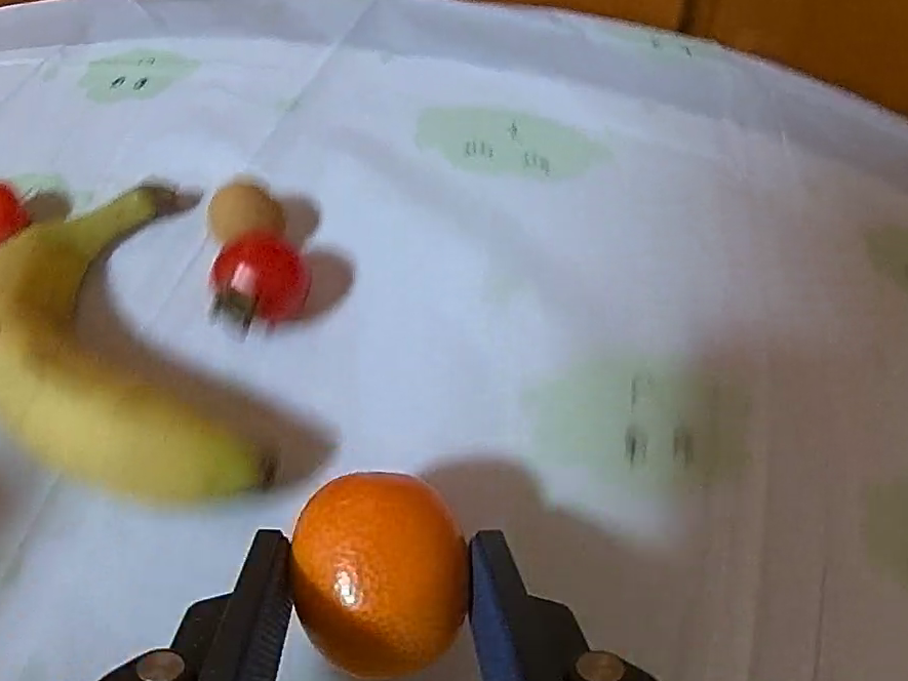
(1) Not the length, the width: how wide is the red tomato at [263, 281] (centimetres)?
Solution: 2.7 centimetres
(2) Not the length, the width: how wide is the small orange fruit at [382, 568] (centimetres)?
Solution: 3.1 centimetres
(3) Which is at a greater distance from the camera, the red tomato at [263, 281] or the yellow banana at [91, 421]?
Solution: The red tomato
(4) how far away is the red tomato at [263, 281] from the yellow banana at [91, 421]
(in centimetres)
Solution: 5.9 centimetres
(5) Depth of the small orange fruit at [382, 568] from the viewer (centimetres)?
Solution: 10.3 centimetres
